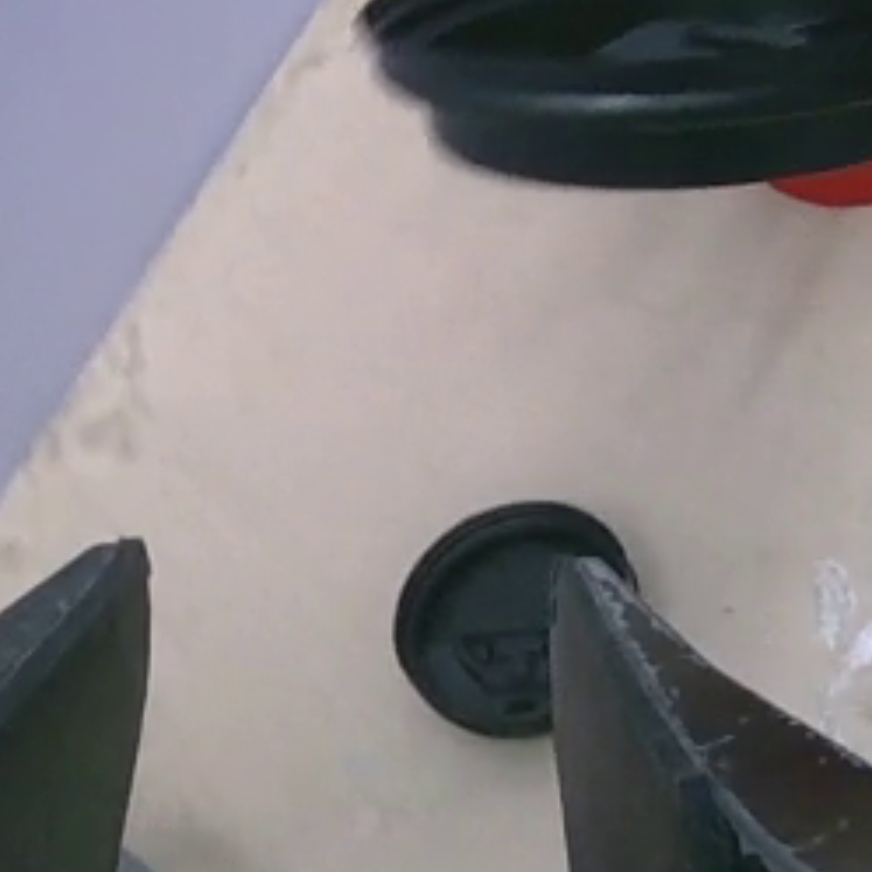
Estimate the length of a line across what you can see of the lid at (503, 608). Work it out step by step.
Actual size ≈ 8.9 cm
Edges: (445, 715), (560, 506)
Apparent size = √((560 − 445)² + (715 − 506)²) = 239 px
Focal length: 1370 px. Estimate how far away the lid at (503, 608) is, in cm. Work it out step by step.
Depth = focal length × actual size ÷ apparent size = 1370 × 8.9 ÷ 239 = 51.0 cm
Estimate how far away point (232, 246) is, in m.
0.68
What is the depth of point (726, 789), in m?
0.09
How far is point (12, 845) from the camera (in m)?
0.10
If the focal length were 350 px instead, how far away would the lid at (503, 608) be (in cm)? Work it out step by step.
Depth = focal length × actual size ÷ apparent size = 350 × 8.9 ÷ 239 = 13.0 cm
